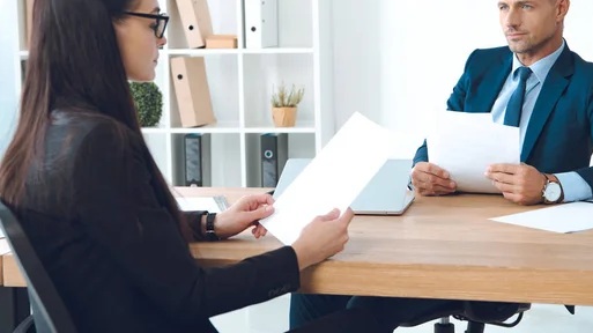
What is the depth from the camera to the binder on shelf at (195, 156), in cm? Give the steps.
Edge pixels: (196, 133), (196, 186)
True size across the line of sight: about 26.1 cm
Size in pixels = 186 - 133 = 53 px
Focal length: about 920 px
Distance from the camera = focal length * true size / size in pixels = 920 * 26.1 / 53 = 453.1 cm
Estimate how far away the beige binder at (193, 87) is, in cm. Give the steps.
Edge pixels: (185, 56), (199, 127)
True size across the line of sight: about 35.5 cm
Size in pixels = sqrt((199 - 185)^2 + (127 - 56)^2) = 72 px
Distance from the camera = focal length * true size / size in pixels = 920 * 35.5 / 72 = 453.6 cm
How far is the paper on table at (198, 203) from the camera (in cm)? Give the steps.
Edge pixels: (178, 204), (227, 204)
True size across the line of sight: about 11.9 cm
Size in pixels = 227 - 178 = 49 px
Distance from the camera = focal length * true size / size in pixels = 920 * 11.9 / 49 = 223.4 cm
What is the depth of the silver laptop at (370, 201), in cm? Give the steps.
Edge pixels: (274, 191), (414, 193)
True size across the line of sight: about 32.8 cm
Size in pixels = sqrt((414 - 274)^2 + (193 - 191)^2) = 140 px
Distance from the camera = focal length * true size / size in pixels = 920 * 32.8 / 140 = 215.5 cm
